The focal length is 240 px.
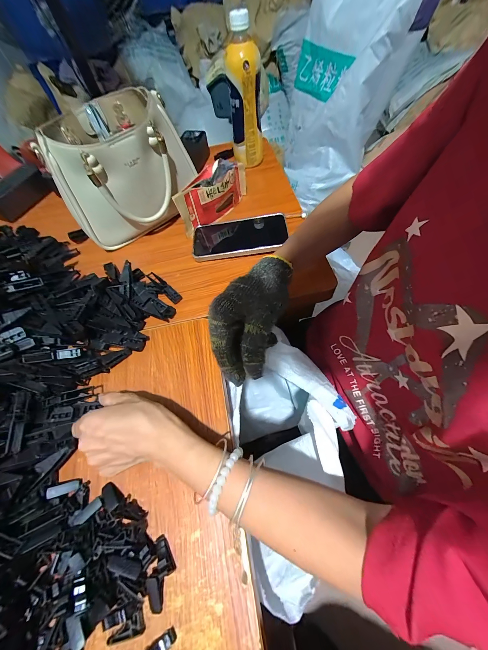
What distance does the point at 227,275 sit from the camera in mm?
405

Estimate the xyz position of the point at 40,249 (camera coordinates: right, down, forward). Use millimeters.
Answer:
(-360, -134, 427)

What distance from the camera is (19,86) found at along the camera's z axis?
1.453 metres

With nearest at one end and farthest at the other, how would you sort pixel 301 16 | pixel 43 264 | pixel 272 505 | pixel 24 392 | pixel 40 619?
pixel 272 505 < pixel 40 619 < pixel 24 392 < pixel 43 264 < pixel 301 16

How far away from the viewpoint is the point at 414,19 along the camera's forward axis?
555 mm

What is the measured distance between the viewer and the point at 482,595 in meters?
0.122

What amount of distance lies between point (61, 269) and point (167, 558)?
436mm

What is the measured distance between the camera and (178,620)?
216mm

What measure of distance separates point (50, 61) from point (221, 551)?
1819mm

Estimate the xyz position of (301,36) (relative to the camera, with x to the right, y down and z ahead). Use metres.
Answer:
(0.299, -1.509, 1.258)

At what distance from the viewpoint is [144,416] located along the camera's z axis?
0.810 feet

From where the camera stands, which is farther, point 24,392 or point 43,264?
point 43,264

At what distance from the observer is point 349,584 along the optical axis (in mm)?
165

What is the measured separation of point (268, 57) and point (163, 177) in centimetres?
142.8

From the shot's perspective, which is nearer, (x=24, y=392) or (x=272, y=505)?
(x=272, y=505)

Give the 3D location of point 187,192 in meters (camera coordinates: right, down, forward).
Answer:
(-0.093, -0.217, 0.396)

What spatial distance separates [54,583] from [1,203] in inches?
25.93

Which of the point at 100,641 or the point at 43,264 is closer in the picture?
the point at 100,641

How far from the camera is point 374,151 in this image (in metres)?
1.216

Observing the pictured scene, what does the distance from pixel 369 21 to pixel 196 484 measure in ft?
3.544

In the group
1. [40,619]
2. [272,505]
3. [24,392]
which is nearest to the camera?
[272,505]

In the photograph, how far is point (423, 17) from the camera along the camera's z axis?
560 mm

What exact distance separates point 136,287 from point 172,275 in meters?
0.073
